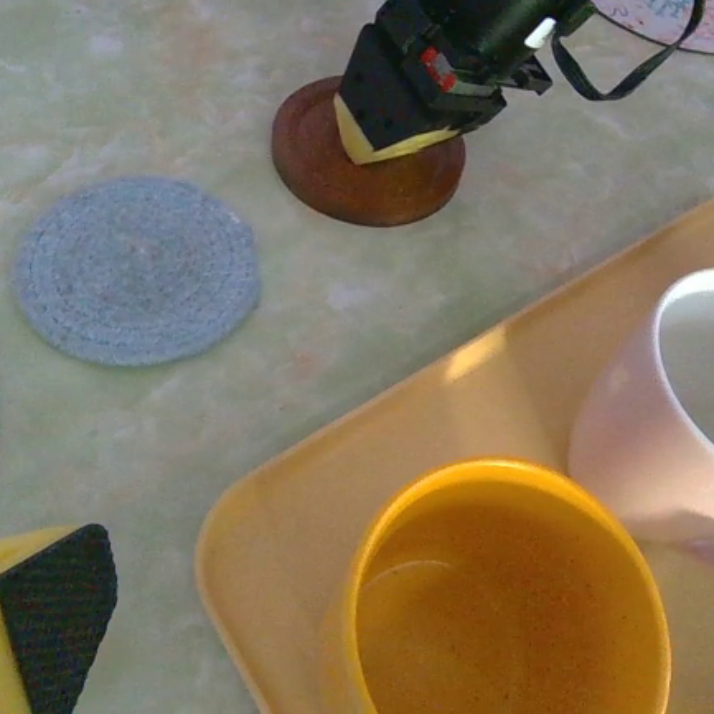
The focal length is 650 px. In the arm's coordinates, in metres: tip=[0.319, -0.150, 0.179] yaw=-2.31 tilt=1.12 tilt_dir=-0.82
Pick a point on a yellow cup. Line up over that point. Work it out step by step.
Yellow cup: pixel (507, 607)
Spot straight below the gripper: (374, 605)
Gap right in the picture ~ 0.057 m
Gap up in the picture ~ 0.017 m
Picture right, in the arm's axes = (cos(yaw), sin(yaw)) = (cos(-2.31), sin(-2.31)) = (-0.674, -0.739)
Picture up, in the arm's axes = (-sin(yaw), cos(yaw)) = (0.739, -0.674)
Move = gap right * picture right + gap up * picture up = 0.057 * (-0.674, -0.739) + 0.017 * (0.739, -0.674) = (-0.026, -0.054) m
Goal = tip + move = (0.319, -0.150) + (-0.026, -0.054) = (0.293, -0.204) m
Distance to move = sqrt((-0.026)**2 + (-0.054)**2) = 0.060 m
Lined up to begin with (within 0.02 m)? 0.060 >= 0.02, so no
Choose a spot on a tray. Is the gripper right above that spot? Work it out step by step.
Tray: pixel (383, 434)
Spot straight below the gripper: (374, 605)
Gap right in the picture ~ 0.010 m
Gap up in the picture ~ 0.086 m
Picture right, in the arm's axes = (cos(yaw), sin(yaw)) = (cos(-2.31), sin(-2.31)) = (-0.674, -0.739)
Picture up, in the arm's axes = (-sin(yaw), cos(yaw)) = (0.739, -0.674)
Move = gap right * picture right + gap up * picture up = 0.010 * (-0.674, -0.739) + 0.086 * (0.739, -0.674) = (0.057, -0.065) m
Goal = tip + move = (0.319, -0.150) + (0.057, -0.065) = (0.376, -0.215) m
Distance to move = sqrt(0.057**2 + (-0.065)**2) = 0.086 m
Lined up (within 0.02 m)? 0.086 >= 0.02, so no
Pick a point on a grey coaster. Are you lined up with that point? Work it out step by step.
Grey coaster: pixel (136, 266)
Spot straight below the gripper: (374, 605)
Gap right in the picture ~ -0.109 m
Gap up in the picture ~ 0.155 m
Picture right, in the arm's axes = (cos(yaw), sin(yaw)) = (cos(-2.31), sin(-2.31)) = (-0.674, -0.739)
Picture up, in the arm's axes = (-sin(yaw), cos(yaw)) = (0.739, -0.674)
Move = gap right * picture right + gap up * picture up = -0.109 * (-0.674, -0.739) + 0.155 * (0.739, -0.674) = (0.188, -0.024) m
Goal = tip + move = (0.319, -0.150) + (0.188, -0.024) = (0.507, -0.174) m
Distance to move = sqrt(0.188**2 + (-0.024)**2) = 0.190 m
Lined up (within 0.02 m)? 0.190 >= 0.02, so no
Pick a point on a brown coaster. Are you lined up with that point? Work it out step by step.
Brown coaster: pixel (317, 170)
Spot straight below the gripper: (374, 605)
Gap right in the picture ~ -0.034 m
Gap up in the picture ~ 0.224 m
Picture right, in the arm's axes = (cos(yaw), sin(yaw)) = (cos(-2.31), sin(-2.31)) = (-0.674, -0.739)
Picture up, in the arm's axes = (-sin(yaw), cos(yaw)) = (0.739, -0.674)
Move = gap right * picture right + gap up * picture up = -0.034 * (-0.674, -0.739) + 0.224 * (0.739, -0.674) = (0.188, -0.126) m
Goal = tip + move = (0.319, -0.150) + (0.188, -0.126) = (0.507, -0.276) m
Distance to move = sqrt(0.188**2 + (-0.126)**2) = 0.226 m
Lined up (within 0.02 m)? 0.226 >= 0.02, so no
